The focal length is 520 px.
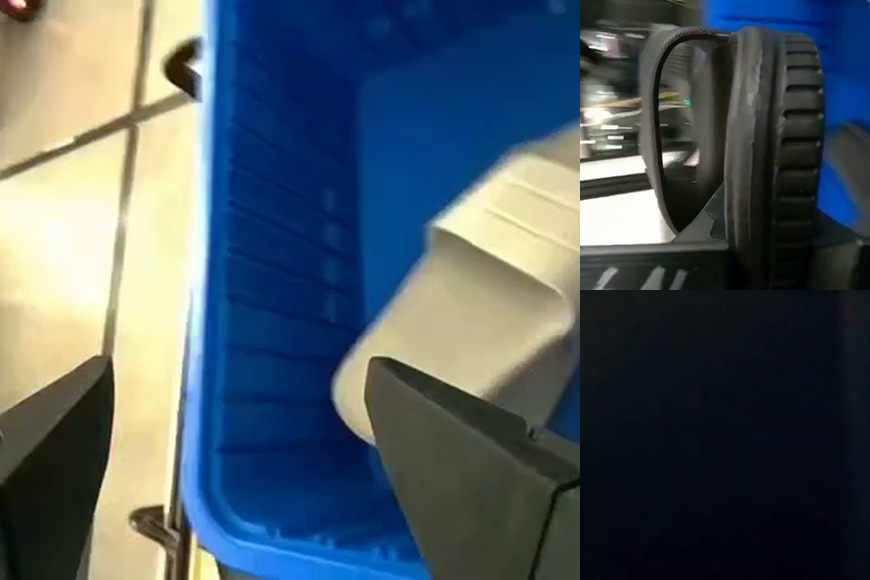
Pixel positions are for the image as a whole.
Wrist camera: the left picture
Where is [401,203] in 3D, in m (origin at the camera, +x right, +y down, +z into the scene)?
(0.097, -0.077, 0.489)

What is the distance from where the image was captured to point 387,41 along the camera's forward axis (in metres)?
0.469

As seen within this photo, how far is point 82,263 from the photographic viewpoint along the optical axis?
7.641 ft

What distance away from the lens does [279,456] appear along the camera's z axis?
0.356 metres

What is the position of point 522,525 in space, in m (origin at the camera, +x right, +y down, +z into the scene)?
(0.028, 0.029, 0.069)

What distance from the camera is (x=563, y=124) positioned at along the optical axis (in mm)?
439

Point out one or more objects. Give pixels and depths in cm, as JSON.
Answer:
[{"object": "bin wall", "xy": [250, 325], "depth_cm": 35.7}, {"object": "light grey slide", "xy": [524, 307], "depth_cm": 33.4}]

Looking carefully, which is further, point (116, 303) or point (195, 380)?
point (116, 303)

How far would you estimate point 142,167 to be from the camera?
222.3cm

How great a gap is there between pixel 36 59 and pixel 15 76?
249mm

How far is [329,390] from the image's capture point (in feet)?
1.378

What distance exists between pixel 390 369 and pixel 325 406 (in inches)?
12.58

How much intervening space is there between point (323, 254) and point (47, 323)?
2.301 metres

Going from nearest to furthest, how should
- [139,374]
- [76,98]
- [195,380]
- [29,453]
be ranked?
1. [29,453]
2. [195,380]
3. [139,374]
4. [76,98]

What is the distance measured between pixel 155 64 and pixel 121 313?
3.758 ft

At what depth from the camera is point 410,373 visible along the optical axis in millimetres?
102

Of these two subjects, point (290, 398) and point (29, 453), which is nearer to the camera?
point (29, 453)

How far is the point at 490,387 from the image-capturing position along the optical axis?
1.085ft
